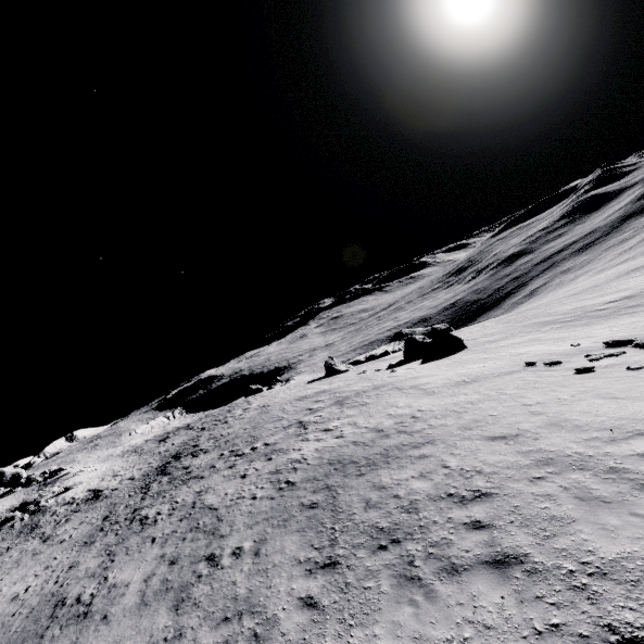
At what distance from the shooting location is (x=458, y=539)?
24.7ft

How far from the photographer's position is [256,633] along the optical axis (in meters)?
7.41

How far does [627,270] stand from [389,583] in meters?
69.7

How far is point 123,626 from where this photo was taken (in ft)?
33.1

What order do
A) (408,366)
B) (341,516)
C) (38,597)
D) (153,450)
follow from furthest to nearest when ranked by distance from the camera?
(153,450) → (408,366) → (38,597) → (341,516)

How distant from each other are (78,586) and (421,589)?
51.2ft

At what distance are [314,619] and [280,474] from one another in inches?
356

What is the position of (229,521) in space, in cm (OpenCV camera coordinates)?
(-360, 785, 1353)

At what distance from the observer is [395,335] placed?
67.4m

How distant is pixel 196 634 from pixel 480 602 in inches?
265

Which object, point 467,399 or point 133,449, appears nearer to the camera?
point 467,399

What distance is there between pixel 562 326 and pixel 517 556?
30.8 m

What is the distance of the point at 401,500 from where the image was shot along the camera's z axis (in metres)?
9.88

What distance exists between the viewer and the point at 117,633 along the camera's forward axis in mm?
9833

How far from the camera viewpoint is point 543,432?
1037 centimetres

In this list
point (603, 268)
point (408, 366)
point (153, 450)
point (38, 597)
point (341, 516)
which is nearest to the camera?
point (341, 516)

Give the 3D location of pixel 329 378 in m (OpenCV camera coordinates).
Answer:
(0.91, 6.83, 41.13)

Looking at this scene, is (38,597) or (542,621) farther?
(38,597)

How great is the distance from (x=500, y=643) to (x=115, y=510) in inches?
1070

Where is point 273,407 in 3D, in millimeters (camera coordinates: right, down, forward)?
(-4604, 8201, 32740)

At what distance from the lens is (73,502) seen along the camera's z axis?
33884 millimetres

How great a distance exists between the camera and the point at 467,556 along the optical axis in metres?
6.96

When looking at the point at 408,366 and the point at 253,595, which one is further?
the point at 408,366
